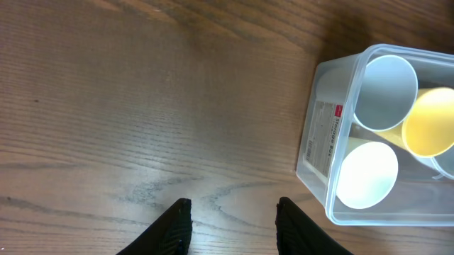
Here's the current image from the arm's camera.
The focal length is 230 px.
- Which one's closer to my fingers, the container at 416,205 or the white cup at 369,168?
- I'd say the white cup.
